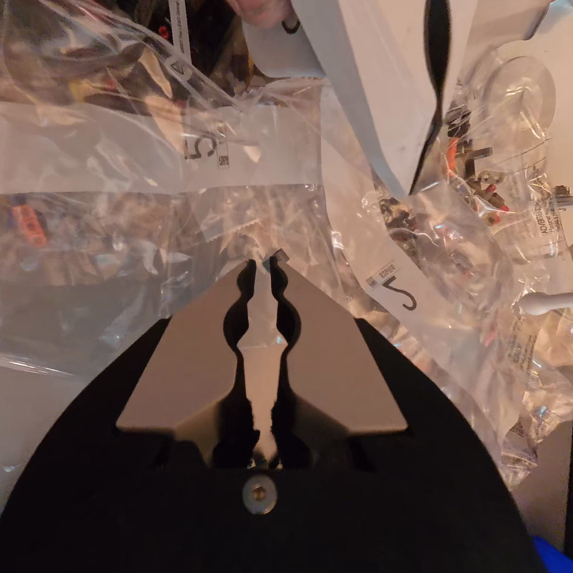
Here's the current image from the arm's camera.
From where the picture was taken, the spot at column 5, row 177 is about 127 mm away.
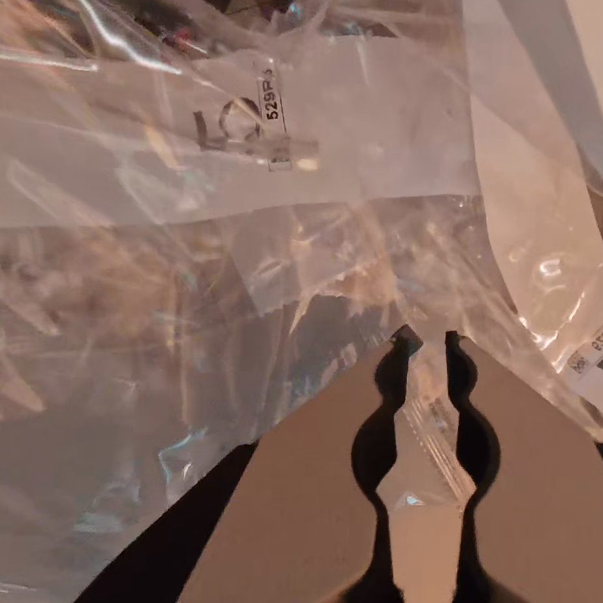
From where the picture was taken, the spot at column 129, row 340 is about 183 mm away.
